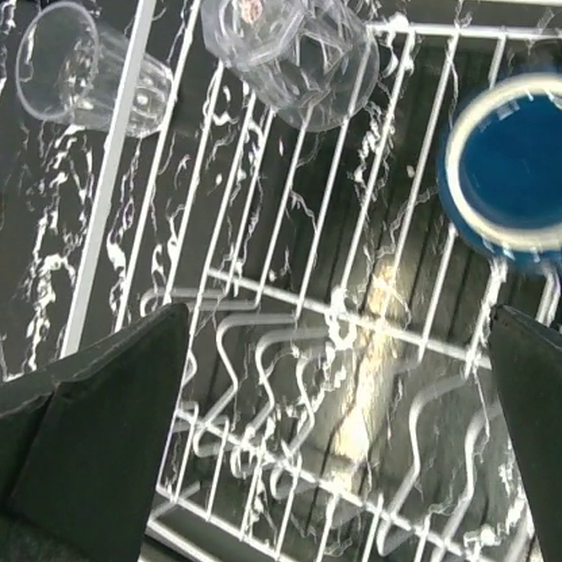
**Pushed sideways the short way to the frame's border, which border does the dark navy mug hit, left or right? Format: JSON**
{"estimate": "right"}

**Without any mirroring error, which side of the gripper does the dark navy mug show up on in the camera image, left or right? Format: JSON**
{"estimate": "right"}

